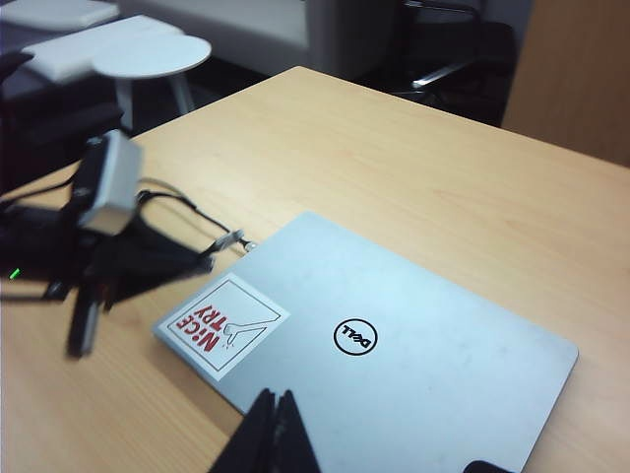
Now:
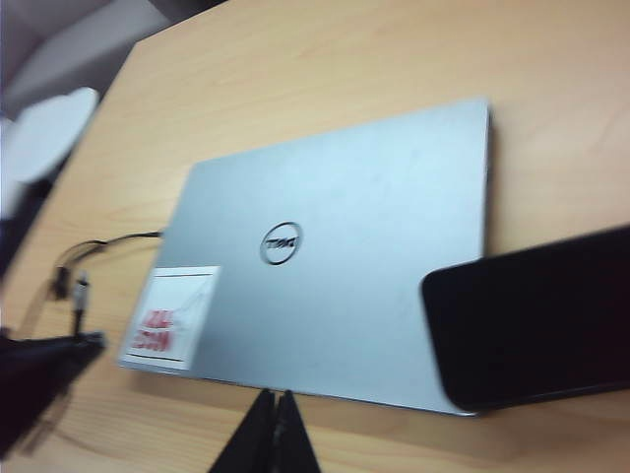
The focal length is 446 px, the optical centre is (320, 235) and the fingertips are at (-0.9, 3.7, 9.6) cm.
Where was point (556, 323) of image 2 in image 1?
out of view
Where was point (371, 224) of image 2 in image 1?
[440, 379]
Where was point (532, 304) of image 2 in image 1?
out of view
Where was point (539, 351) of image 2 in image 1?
out of view
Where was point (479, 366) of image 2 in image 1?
out of view
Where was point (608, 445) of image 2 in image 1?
out of view
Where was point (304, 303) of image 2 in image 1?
[353, 402]
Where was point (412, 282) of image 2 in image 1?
[455, 454]
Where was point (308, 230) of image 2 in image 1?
[383, 342]
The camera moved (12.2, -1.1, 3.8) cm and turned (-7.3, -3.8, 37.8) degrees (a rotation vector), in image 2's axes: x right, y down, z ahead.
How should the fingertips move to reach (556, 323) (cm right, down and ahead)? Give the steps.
In image 1: out of view, so can't triangulate
Depth ≈ 22.9 cm
Right of the camera = (x - centre x) × depth / focal length = (556 - 320) × 22.9 / 446 = 12.1 cm
Down from the camera = (y - centre y) × depth / focal length = (323 - 235) × 22.9 / 446 = 4.5 cm
Offset = (right, down, depth) - fingertips = (12.1, 4.5, 22.9) - (-0.9, 3.7, 9.6) = (13.0, 0.8, 13.3) cm
Would the fingertips close on that exact spot? no
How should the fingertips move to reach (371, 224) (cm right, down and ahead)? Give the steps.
In image 1: (440, 379)
Lens distortion: small
Without the rotation = (440, 379) rotated by (7.3, 3.8, -37.8) degrees = (514, 213)
Parallax in x = 514 - 371 = 143 px
Pixels from centre = 514 - 320 = 194 px
Depth = (focal length × move right - pixels from centre × move ahead) / parallax = (446 × 12.2 - 194 × 3.8) / 143 = (5441.2 - 737.2) / 143 = 4704 / 143 = 32.9 cm
Right of the camera = (x - centre x) × depth / focal length = (371 - 320) × 32.9 / 446 = 3.8 cm
Down from the camera = (y - centre y) × depth / focal length = (224 - 235) × 32.9 / 446 = -0.8 cm
Offset = (right, down, depth) - fingertips = (3.8, -0.8, 32.9) - (-0.9, 3.7, 9.6) = (4.7, -4.5, 23.3) cm
Would the fingertips close on that exact spot? no
